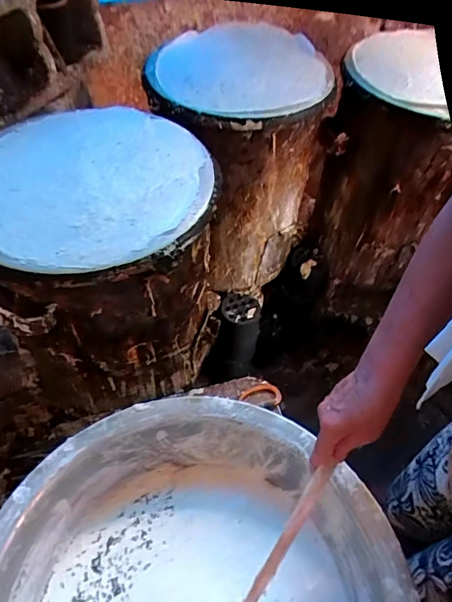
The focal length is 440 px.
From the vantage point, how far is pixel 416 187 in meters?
0.951

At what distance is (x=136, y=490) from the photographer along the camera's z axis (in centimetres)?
68.7

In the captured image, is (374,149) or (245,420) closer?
(245,420)

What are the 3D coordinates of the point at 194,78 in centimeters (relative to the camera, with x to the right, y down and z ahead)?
(-6.3, -45.0, 89.0)

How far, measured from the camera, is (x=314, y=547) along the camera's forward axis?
61.9 centimetres

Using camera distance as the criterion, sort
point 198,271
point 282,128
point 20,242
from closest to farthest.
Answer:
point 20,242 → point 198,271 → point 282,128

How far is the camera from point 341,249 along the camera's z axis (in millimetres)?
1177

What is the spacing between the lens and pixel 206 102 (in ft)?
2.755

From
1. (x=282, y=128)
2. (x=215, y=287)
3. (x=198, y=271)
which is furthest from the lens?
(x=215, y=287)

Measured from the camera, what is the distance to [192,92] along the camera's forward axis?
2.804 feet

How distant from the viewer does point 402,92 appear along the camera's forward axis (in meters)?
0.865

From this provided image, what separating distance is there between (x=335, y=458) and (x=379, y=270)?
0.771 m

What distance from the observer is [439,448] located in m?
0.667

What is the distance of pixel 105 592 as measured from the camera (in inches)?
23.54

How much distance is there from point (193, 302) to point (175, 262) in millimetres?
167

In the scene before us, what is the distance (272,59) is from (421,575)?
39.47 inches

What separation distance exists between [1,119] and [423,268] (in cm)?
79.2

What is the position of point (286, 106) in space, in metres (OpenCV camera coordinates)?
(0.114, -0.366, 0.828)

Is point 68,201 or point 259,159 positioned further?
point 259,159

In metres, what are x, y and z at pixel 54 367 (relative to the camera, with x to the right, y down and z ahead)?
(-0.296, 0.115, 0.760)

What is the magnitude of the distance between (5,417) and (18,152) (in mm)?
559

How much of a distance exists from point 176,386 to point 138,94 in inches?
39.98

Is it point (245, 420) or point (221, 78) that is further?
point (221, 78)
